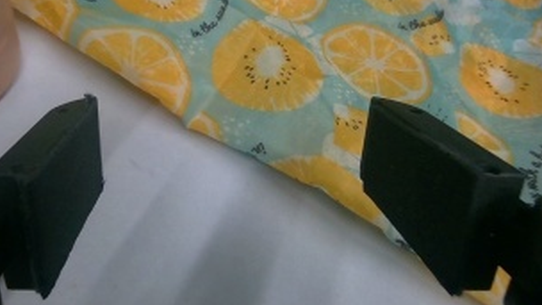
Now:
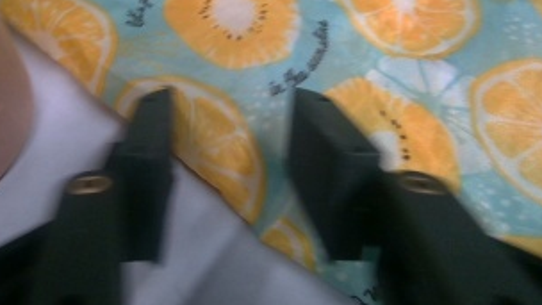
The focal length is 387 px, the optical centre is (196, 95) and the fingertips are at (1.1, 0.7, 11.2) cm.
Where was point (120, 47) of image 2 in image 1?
[80, 10]
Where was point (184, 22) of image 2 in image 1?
out of view
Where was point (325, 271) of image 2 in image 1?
[229, 140]
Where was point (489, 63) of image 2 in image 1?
[332, 26]
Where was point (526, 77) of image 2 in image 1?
[353, 34]
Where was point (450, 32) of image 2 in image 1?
[308, 9]
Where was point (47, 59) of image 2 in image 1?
[27, 21]
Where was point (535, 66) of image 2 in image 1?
[358, 28]
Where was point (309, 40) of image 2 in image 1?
[215, 3]
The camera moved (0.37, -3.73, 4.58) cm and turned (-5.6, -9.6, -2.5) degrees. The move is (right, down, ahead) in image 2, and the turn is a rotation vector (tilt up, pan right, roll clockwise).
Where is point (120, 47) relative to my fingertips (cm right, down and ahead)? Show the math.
Match in image 1: (80, 10)
Lens distortion: small
Without the rotation = (80, 10) rotated by (5.6, 9.6, 2.5) degrees = (150, -31)
Shift in y = -31 - 47 = -78 px
Pixels from centre = -31 - 95 = -126 px
Depth = (focal length · move down - pixels from centre · move ahead) / shift = (387 · (-3.73) - (-126) · 4.58) / (-78) = (-1443.51 - (-577.08)) / (-78) = -866.43 / (-78) = 11.1 cm
Right of the camera = (x - centre x) · depth / focal length = (120 - 196) · 11.1 / 387 = -2.2 cm
Down from the camera = (y - centre y) · depth / focal length = (47 - 95) · 11.1 / 387 = -1.4 cm
From the fingertips = (right, down, depth) - fingertips = (-2.2, -1.4, 11.1) - (1.1, 0.7, 11.2) = (-3.3, -2.1, -0.1) cm
Between the fingers? no
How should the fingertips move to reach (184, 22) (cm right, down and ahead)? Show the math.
Match in image 1: out of view, so can't triangulate
Estimated depth ≈ 12.5 cm
Right of the camera = (x - centre x) · depth / focal length = (184 - 196) · 12.5 / 387 = -0.4 cm
Down from the camera = (y - centre y) · depth / focal length = (22 - 95) · 12.5 / 387 = -2.4 cm
From the fingertips = (right, down, depth) - fingertips = (-0.4, -2.4, 12.5) - (1.1, 0.7, 11.2) = (-1.5, -3.1, 1.3) cm
Between the fingers? no
